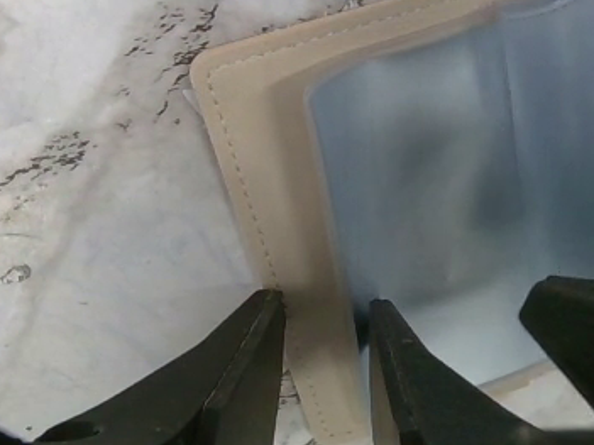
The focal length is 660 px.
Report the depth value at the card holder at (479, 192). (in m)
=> Estimated at 0.146 metres.
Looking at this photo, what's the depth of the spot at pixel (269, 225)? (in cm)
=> About 14.4 centimetres.
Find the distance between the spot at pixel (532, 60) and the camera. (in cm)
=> I'd estimate 13.7 centimetres.
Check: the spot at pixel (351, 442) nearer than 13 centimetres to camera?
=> no
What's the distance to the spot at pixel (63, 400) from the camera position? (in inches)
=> Close to 6.1 inches.
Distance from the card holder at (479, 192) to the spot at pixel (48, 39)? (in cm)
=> Around 9.3 centimetres.
